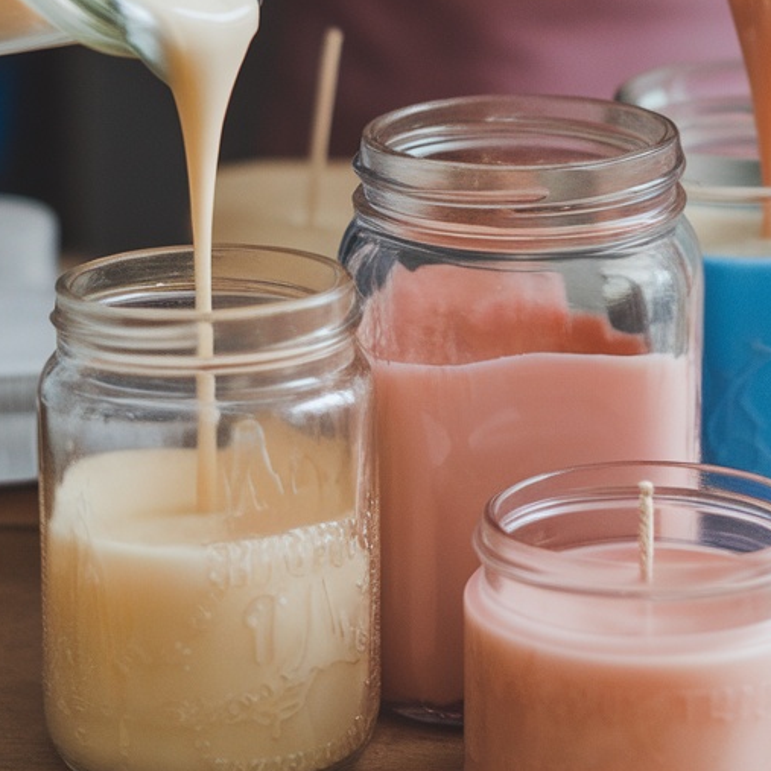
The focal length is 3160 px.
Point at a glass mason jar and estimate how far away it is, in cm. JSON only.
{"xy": [513, 330], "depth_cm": 70.5}
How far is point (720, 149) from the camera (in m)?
0.823
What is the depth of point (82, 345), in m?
0.680
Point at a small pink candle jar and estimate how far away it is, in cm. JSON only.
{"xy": [648, 672], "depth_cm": 63.9}
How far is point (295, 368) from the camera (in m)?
0.682
